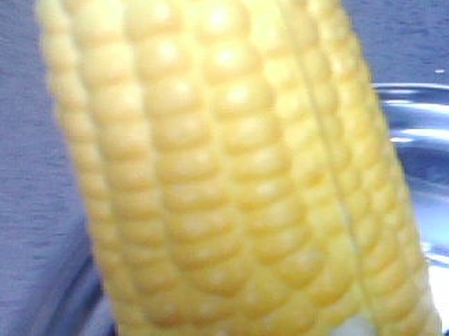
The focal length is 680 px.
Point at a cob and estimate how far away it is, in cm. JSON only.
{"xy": [256, 243], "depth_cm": 8.2}
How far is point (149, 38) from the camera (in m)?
0.078
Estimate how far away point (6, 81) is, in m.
0.369
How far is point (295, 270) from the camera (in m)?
0.083
